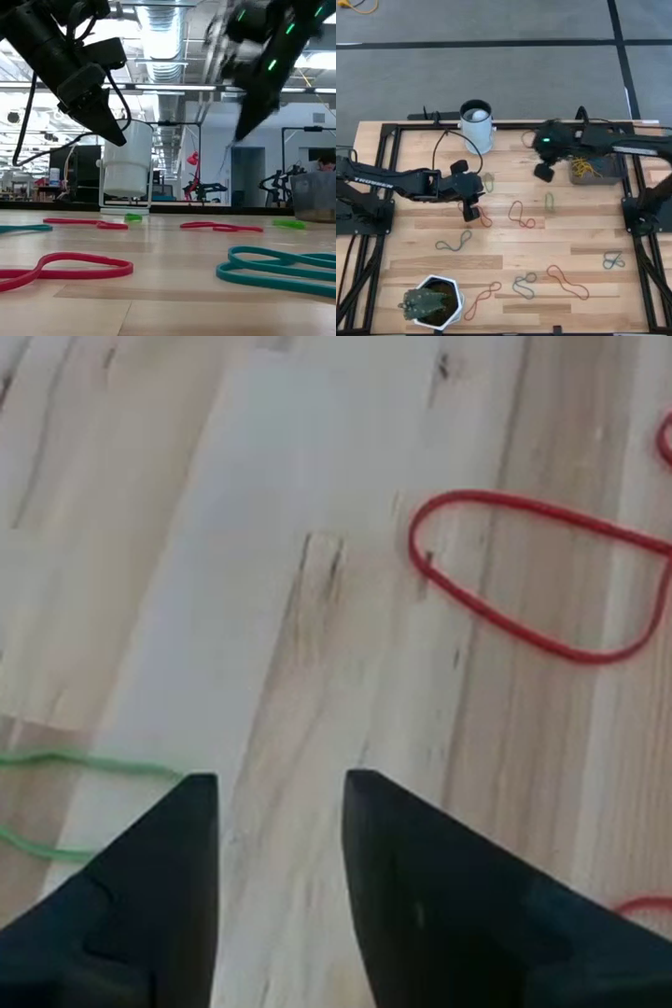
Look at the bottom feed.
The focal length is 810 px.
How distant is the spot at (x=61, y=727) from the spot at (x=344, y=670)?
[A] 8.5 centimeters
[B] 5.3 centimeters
[A] 8.5 centimeters
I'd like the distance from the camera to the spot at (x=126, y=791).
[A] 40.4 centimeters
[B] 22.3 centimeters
[B] 22.3 centimeters
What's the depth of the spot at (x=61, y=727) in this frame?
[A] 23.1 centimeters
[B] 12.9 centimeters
[A] 23.1 centimeters
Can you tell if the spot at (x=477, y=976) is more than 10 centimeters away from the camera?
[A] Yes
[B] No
[B] No
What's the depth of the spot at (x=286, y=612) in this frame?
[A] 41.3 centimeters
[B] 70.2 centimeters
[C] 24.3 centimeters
[C] 24.3 centimeters
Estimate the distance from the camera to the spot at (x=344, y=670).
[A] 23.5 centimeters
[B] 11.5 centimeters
[A] 23.5 centimeters
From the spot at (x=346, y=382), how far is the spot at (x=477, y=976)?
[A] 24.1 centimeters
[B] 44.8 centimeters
[A] 24.1 centimeters
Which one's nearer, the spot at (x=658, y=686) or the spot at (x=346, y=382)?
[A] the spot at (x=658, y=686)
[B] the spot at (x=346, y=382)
[A] the spot at (x=658, y=686)
